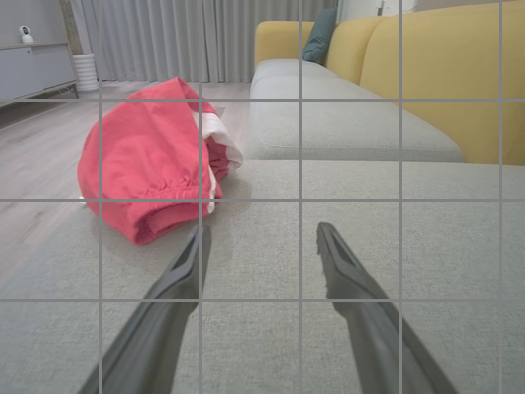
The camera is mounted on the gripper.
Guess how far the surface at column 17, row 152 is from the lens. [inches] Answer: Roughly 57.8 inches.
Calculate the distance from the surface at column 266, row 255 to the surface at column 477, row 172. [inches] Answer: Around 15.9 inches.
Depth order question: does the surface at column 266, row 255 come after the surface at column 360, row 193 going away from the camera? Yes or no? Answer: no
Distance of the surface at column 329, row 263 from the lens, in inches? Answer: Roughly 3.4 inches from the viewpoint.
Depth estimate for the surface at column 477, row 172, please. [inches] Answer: 17.1 inches from the camera.
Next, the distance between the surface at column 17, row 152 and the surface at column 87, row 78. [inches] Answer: Around 71.7 inches, point to point.
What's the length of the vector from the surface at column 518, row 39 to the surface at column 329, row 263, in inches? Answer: That's roughly 33.1 inches.
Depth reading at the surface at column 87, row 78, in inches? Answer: 113.4 inches or so.
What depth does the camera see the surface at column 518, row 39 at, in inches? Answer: Estimated at 23.1 inches.
